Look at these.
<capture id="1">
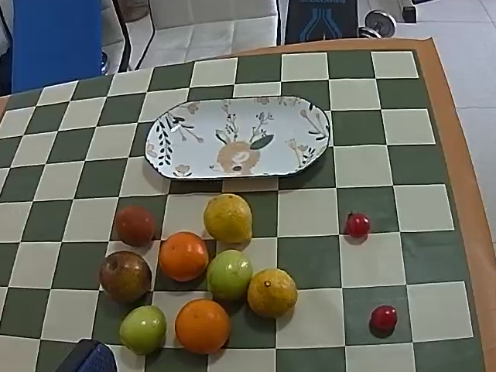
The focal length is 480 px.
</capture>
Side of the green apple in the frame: left.
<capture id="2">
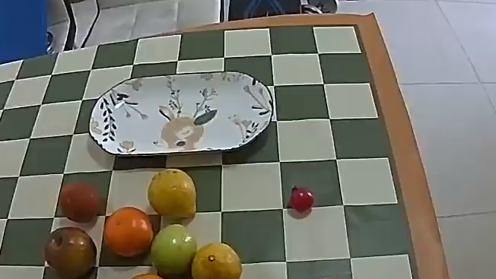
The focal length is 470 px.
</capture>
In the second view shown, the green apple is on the left.
